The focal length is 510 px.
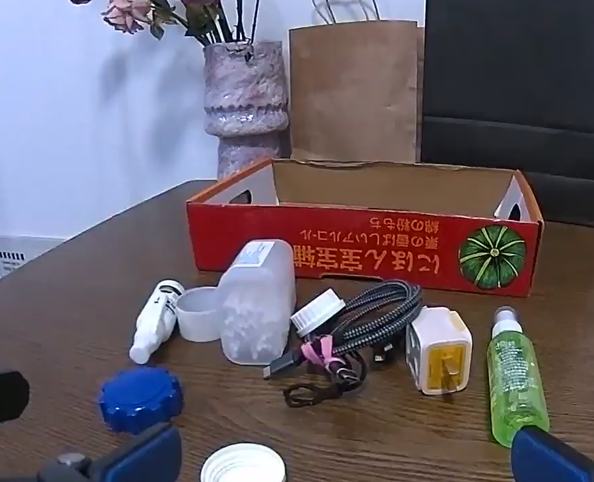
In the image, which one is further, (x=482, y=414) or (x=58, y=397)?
(x=58, y=397)

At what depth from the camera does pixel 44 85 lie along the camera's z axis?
1.043 meters

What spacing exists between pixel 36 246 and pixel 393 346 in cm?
115.9

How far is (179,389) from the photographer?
304 mm

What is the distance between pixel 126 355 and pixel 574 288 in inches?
15.83

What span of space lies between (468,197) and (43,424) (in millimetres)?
536

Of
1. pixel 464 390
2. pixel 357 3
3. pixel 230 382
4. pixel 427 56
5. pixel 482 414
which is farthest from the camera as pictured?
pixel 357 3

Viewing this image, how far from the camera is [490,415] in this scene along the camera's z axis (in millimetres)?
272

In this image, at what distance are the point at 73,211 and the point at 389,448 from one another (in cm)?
106.9

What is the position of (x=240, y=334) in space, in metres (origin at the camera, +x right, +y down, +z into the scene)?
(-0.039, 0.062, 0.337)

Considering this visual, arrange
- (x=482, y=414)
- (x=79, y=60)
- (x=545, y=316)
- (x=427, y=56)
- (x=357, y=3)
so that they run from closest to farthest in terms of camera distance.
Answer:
(x=482, y=414)
(x=545, y=316)
(x=427, y=56)
(x=357, y=3)
(x=79, y=60)

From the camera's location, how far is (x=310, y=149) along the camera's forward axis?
0.796m

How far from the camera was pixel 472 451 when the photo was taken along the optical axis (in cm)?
24.7

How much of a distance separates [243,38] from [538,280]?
1.761ft

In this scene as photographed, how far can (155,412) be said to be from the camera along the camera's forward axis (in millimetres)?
279

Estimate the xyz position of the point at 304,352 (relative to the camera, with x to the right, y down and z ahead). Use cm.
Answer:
(0.4, 7.0, 31.3)

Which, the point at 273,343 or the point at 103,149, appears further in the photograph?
the point at 103,149

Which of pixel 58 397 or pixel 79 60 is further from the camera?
pixel 79 60

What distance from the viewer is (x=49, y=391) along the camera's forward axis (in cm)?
32.5

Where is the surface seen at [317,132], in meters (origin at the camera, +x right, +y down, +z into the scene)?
(0.030, -0.170, 0.780)

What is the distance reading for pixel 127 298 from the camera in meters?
0.463

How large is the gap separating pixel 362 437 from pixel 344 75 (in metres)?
0.591

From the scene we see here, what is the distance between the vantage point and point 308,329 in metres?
0.352
